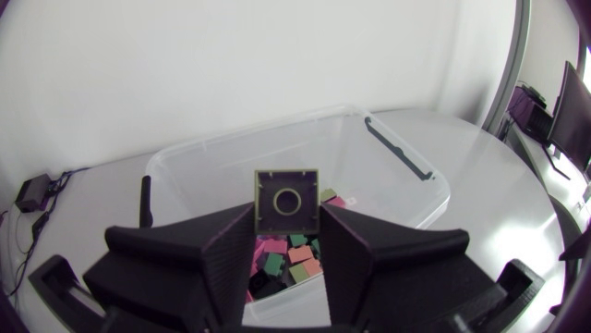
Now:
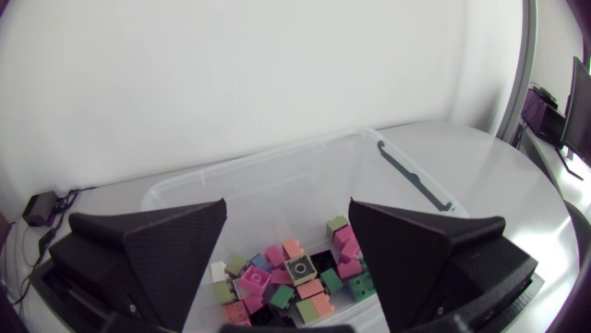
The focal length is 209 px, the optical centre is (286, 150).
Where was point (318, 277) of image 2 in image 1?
[308, 244]
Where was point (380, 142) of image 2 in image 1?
[367, 118]
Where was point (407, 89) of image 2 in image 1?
[396, 76]
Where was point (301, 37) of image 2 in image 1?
[296, 22]
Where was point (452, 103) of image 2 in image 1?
[440, 92]
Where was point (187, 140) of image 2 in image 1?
[183, 118]
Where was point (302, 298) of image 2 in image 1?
[293, 263]
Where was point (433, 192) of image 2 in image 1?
[415, 163]
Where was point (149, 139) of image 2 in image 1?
[145, 117]
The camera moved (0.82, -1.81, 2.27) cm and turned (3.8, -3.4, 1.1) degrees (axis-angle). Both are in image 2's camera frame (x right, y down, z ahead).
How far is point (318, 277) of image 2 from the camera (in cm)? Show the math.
Match in image 1: (308, 244)
Lens distortion: too large to triangulate
Depth ≈ 24.4 cm
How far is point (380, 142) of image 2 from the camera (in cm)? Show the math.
Match in image 1: (367, 118)
Lens distortion: too large to triangulate
Depth ≈ 23.9 cm
